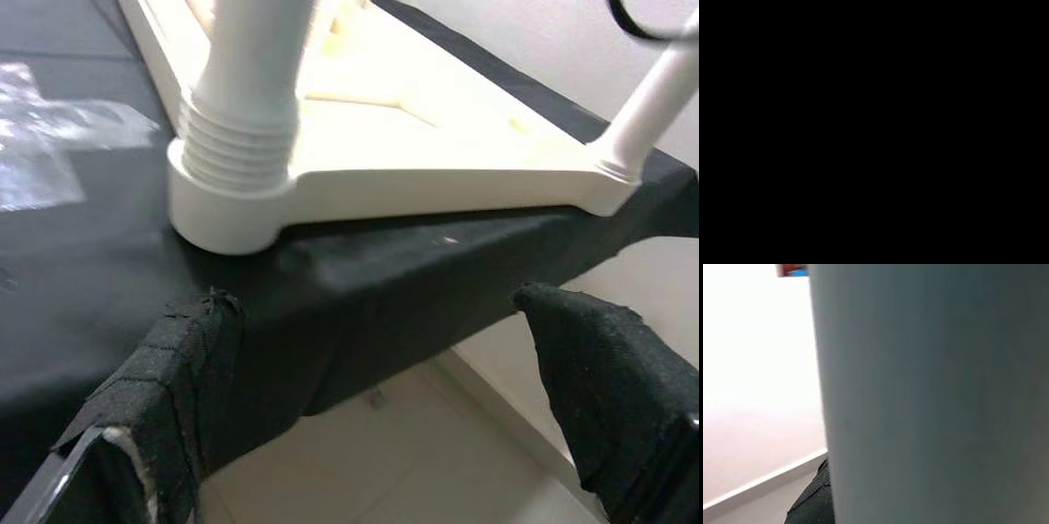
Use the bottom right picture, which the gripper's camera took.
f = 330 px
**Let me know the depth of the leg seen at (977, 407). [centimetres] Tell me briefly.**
Measured from the camera, the leg seen at (977, 407) is 4.6 centimetres away.

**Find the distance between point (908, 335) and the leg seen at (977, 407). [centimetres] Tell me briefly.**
The estimated distance from the leg seen at (977, 407) to point (908, 335) is 1.4 centimetres.

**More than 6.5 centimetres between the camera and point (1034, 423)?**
no

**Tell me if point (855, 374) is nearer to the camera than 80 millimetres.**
yes

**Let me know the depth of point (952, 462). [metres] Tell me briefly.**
The distance from the camera to point (952, 462) is 0.049 metres.

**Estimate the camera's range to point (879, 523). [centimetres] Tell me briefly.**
Point (879, 523) appears at a camera distance of 5.7 centimetres.

